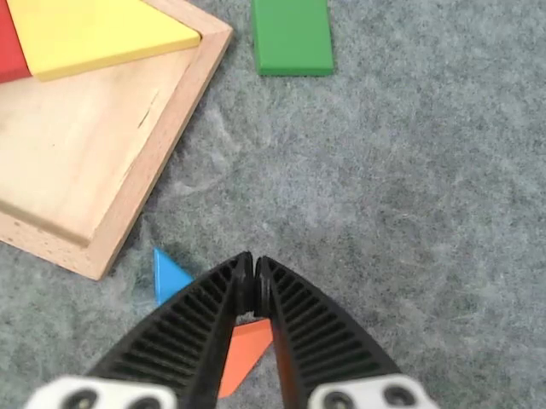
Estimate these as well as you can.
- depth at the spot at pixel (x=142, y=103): 0.167 metres.
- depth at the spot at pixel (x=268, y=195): 0.176 metres.
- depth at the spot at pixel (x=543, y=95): 0.213 metres.
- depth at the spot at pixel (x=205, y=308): 0.103 metres.
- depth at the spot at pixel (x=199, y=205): 0.169 metres.
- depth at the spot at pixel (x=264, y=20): 0.176 metres.
